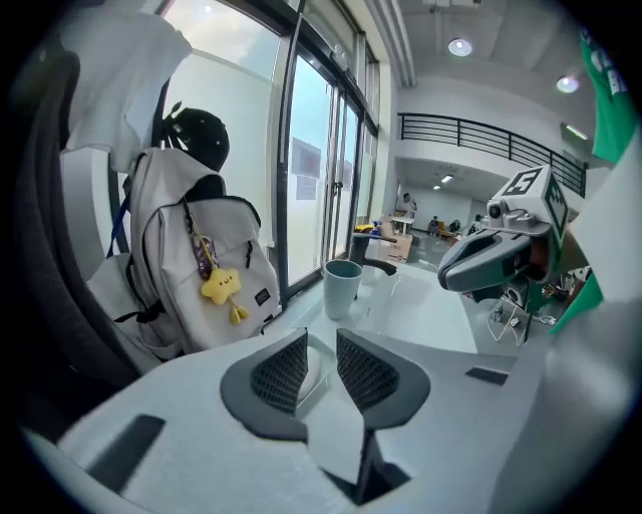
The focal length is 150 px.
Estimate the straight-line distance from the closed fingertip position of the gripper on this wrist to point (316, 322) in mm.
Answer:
235

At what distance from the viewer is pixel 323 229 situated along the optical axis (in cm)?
182.3

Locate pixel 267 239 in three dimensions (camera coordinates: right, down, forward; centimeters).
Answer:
(-42.1, -12.1, 117.6)

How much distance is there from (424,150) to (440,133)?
74.6 centimetres

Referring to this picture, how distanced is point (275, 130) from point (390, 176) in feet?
10.48

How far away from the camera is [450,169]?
3.37 m

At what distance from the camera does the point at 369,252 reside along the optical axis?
0.45 metres

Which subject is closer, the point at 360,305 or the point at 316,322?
the point at 316,322

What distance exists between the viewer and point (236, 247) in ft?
1.07

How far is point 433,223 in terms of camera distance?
4.73 m

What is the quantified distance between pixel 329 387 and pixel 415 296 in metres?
0.41

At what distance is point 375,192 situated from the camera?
3.03 metres

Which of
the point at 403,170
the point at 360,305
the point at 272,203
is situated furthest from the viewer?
the point at 403,170

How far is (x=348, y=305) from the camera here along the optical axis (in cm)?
31.7

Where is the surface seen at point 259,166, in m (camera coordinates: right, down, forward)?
(-0.415, -0.608, 0.916)

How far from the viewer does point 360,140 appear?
6.600 ft

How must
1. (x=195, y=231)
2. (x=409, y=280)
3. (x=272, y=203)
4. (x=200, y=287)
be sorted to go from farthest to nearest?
(x=272, y=203)
(x=409, y=280)
(x=195, y=231)
(x=200, y=287)

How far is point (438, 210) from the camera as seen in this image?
14.803 feet

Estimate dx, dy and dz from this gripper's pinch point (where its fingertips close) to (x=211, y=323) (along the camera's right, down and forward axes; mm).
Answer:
(-200, 69, 111)

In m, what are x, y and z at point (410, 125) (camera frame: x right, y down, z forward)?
(2.498, -3.531, 3.036)

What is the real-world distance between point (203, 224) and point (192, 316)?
0.618 feet

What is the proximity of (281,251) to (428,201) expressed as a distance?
18.762 feet

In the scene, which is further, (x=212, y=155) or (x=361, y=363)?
(x=212, y=155)

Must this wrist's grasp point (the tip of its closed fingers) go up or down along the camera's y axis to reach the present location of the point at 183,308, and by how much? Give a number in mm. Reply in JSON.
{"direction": "down", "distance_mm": 30}

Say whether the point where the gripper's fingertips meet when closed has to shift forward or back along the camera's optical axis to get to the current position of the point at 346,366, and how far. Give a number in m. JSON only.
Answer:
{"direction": "back", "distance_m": 0.025}

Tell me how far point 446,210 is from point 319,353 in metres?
6.40
